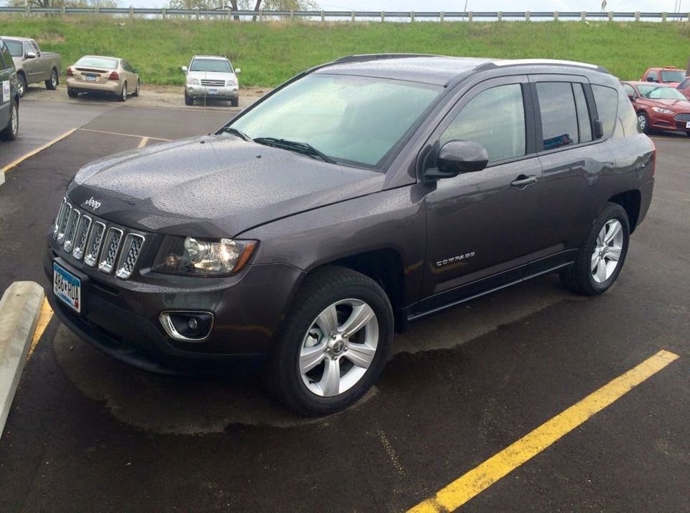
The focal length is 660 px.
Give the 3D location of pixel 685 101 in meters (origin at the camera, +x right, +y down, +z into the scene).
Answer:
(9.50, -4.32, 18.47)

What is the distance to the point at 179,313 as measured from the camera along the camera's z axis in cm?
299

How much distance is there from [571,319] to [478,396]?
1.55 m

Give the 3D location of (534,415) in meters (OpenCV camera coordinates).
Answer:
(1.04, 0.88, 3.65)

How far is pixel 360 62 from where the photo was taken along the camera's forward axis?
16.0 feet

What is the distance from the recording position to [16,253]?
222 inches

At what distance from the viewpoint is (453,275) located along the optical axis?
4.03 metres

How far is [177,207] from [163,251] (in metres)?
0.24

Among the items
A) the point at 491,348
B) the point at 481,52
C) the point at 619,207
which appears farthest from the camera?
the point at 481,52

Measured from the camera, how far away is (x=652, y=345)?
4.61 meters

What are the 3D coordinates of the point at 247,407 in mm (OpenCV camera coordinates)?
(-527, 819, 3586)

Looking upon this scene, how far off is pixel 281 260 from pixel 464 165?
1.18m

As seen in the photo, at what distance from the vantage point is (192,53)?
118 ft

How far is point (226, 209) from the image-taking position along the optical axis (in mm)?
3115

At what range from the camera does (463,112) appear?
157 inches

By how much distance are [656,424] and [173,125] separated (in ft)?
44.1

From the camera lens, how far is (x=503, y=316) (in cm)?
501

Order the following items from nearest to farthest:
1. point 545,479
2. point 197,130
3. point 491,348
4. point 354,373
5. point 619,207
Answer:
1. point 545,479
2. point 354,373
3. point 491,348
4. point 619,207
5. point 197,130

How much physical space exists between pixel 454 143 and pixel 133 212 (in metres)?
1.72

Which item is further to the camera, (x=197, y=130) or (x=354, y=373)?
(x=197, y=130)

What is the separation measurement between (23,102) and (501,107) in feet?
56.6

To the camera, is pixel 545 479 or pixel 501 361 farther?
pixel 501 361

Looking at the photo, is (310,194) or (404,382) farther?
(404,382)
